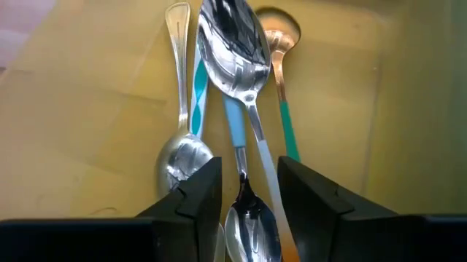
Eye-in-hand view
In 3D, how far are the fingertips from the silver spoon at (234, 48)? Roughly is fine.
About 78 mm.
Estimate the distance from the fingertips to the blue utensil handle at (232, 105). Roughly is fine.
About 53 mm.
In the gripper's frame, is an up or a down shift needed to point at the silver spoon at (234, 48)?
Up.
